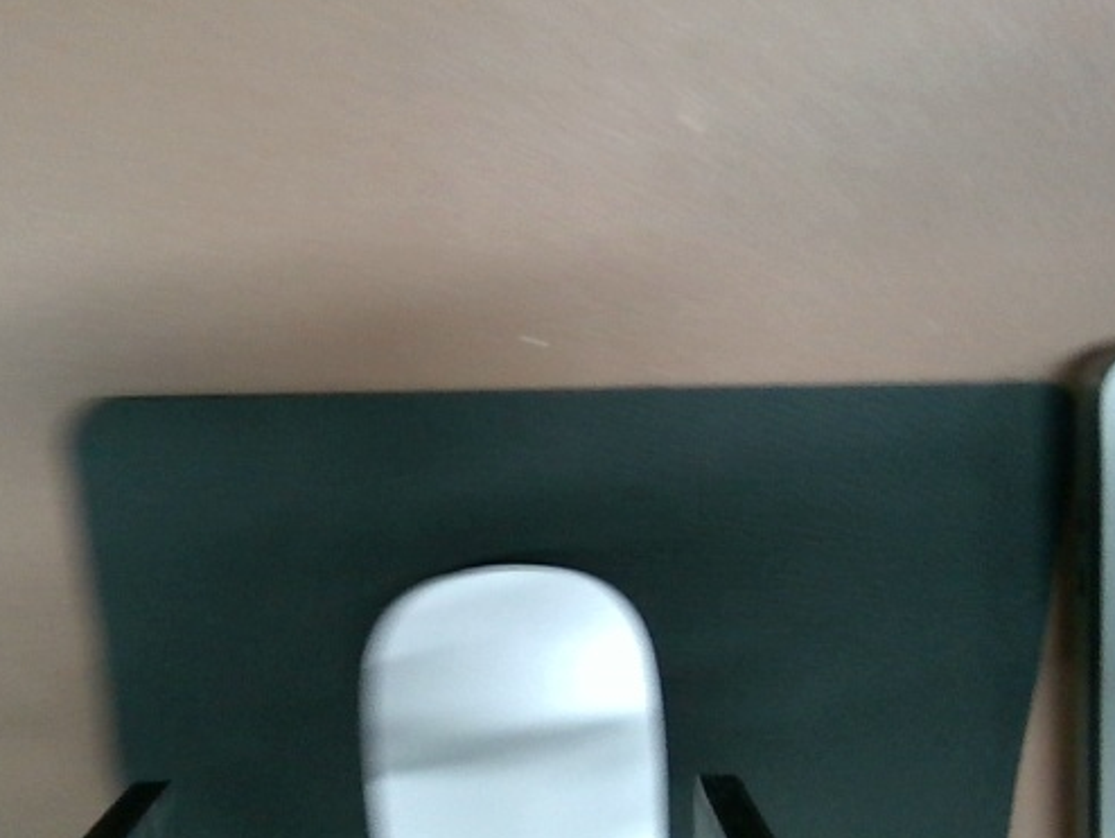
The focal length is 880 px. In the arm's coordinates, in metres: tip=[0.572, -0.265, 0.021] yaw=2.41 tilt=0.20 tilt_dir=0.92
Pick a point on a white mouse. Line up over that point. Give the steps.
White mouse: pixel (513, 773)
Where the gripper would land: (444, 752)
Gap right in the picture ~ 0.014 m
Gap up in the picture ~ -0.005 m
Picture right, in the arm's axes = (cos(yaw), sin(yaw)) = (cos(2.41), sin(2.41)) = (-0.744, 0.668)
Picture up, in the arm's axes = (-sin(yaw), cos(yaw)) = (-0.668, -0.744)
Move = gap right * picture right + gap up * picture up = 0.014 * (-0.744, 0.668) + (-0.005) * (-0.668, -0.744) = (-0.007, 0.013) m
Target = tip + move = (0.572, -0.265) + (-0.007, 0.013) = (0.565, -0.252) m
Distance to move = sqrt((-0.007)**2 + 0.013**2) = 0.015 m
Lined up already (within 0.02 m)? 0.015 < 0.02, so yes
